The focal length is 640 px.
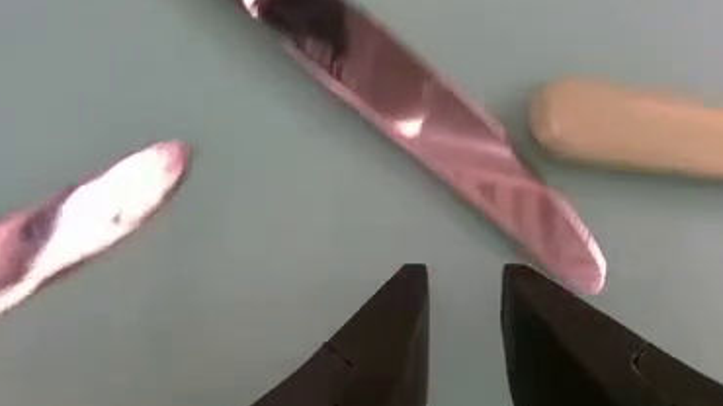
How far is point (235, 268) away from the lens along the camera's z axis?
0.13 m

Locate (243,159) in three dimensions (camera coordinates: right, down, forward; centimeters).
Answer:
(-2.4, -0.9, 13.5)

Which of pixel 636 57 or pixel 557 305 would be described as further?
pixel 636 57

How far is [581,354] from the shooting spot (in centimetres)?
7.2

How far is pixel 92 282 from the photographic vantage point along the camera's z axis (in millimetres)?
129

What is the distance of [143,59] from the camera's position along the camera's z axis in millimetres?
143

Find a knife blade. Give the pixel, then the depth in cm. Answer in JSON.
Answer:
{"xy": [391, 88], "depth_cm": 13.6}

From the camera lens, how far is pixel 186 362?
0.406ft

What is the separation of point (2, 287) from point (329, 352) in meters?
0.08

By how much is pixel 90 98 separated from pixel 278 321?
6.4cm

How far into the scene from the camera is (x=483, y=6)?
143 millimetres

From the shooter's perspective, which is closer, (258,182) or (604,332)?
(604,332)

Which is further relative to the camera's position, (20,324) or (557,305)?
(20,324)

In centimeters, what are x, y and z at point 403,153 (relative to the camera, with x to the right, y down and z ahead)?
(0.9, -1.1, 13.4)

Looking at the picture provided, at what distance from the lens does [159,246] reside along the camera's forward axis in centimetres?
13.1

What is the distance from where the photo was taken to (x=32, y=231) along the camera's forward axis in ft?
0.43

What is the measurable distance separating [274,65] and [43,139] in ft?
0.17

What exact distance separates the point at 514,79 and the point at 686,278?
0.181 ft
